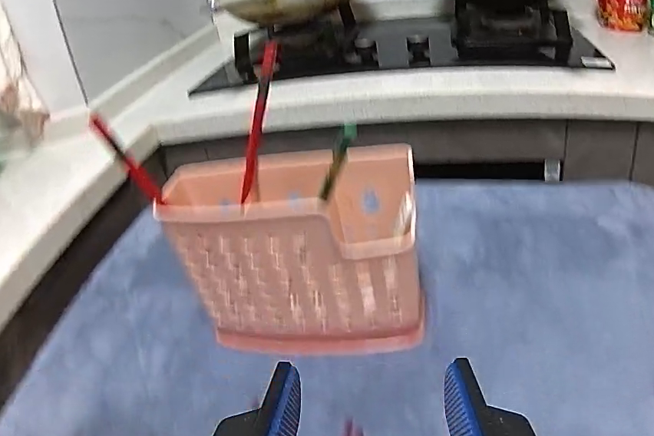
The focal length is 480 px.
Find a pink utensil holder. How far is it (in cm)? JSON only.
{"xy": [289, 271], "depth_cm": 33.4}
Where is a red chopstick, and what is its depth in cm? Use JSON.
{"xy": [136, 170], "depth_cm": 30.8}
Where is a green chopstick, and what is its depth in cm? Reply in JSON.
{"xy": [328, 188], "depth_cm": 28.2}
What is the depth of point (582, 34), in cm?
81.8
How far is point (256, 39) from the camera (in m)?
0.93
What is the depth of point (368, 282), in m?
0.34
